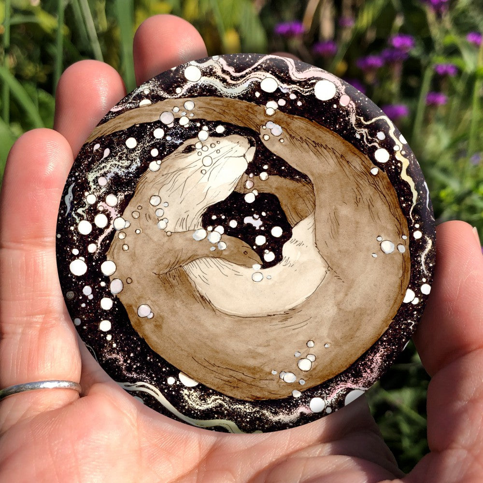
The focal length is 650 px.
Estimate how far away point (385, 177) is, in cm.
15.9
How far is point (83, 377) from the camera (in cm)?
17.4
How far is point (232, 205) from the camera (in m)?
0.163
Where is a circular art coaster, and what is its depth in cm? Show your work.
Location: (245, 242)
Edges: (79, 332), (410, 152)
Size in the image = √((410 - 79)² + (332 - 152)²) = 377 px
Physical size ≈ 9.3 cm
Depth = focal length · physical size / size in the image = 650 · 9.3 / 377 = 16.0 cm
